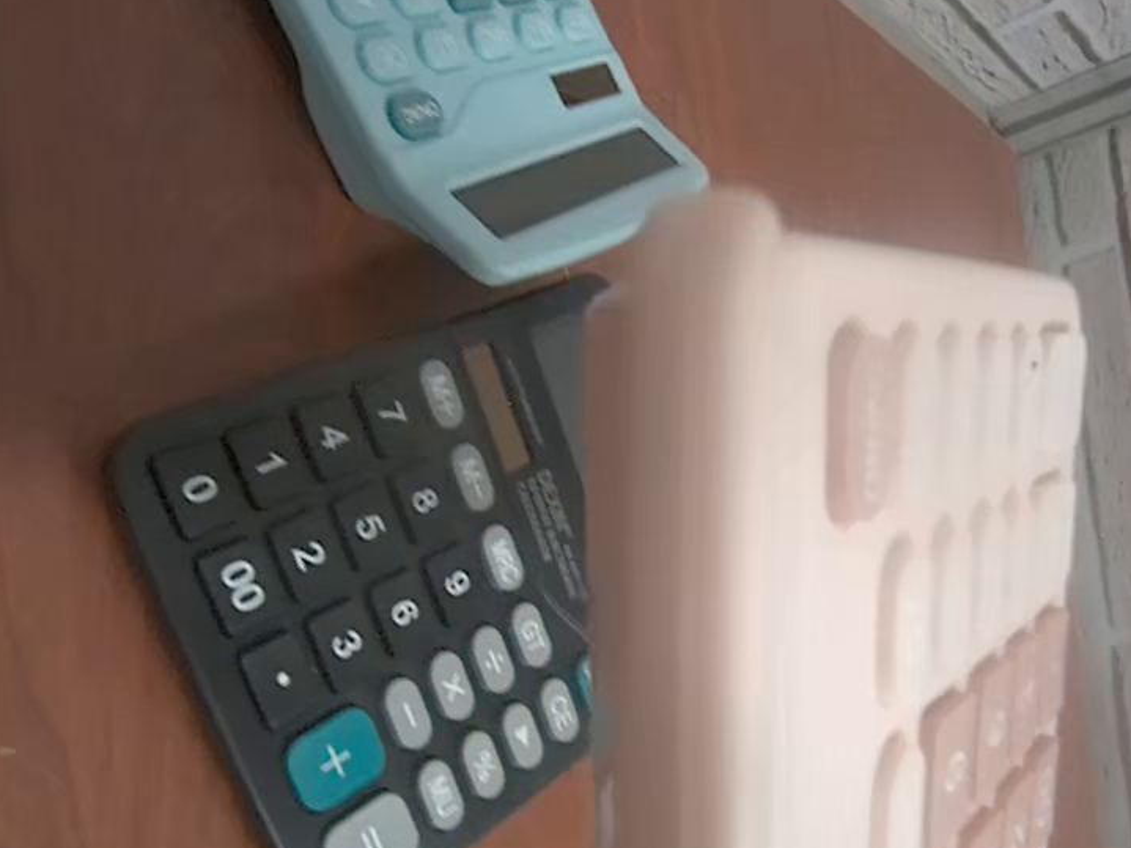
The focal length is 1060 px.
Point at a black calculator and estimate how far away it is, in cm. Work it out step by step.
Location: (359, 508)
Edge pixels: (346, 355), (503, 819)
Apparent span = √((503 - 346)² + (819 - 355)²) = 490 px
True span ≈ 11.8 cm
Distance from the camera = focal length × true span / apparent span = 1060 × 11.8 / 490 = 25.5 cm
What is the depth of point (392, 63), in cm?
27.6
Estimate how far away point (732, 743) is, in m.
0.07
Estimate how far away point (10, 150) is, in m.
0.22
